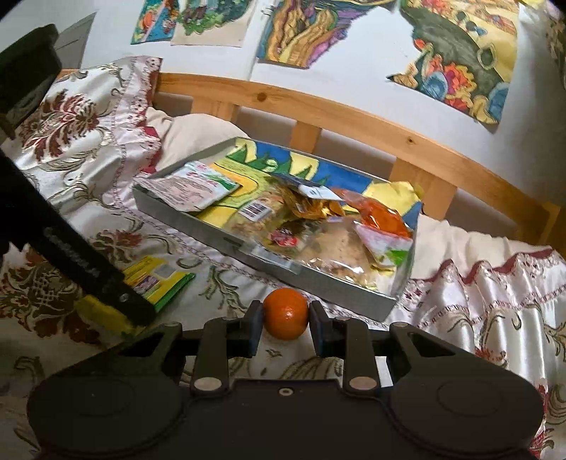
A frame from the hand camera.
Operator: Which is nearer to us in this shot, the point at (365, 190) or the point at (332, 241)?
Robot: The point at (332, 241), it seems.
Operator: Which is nearer to us in this shot, the point at (92, 328) or the point at (312, 204)?
Robot: The point at (92, 328), it seems.
Operator: Which is nearer to us in this shot, the point at (371, 166) or the point at (293, 224)?
Robot: The point at (293, 224), it seems.
Operator: What distance is the point at (319, 205) from the camera at?
Robot: Roughly 320 mm.
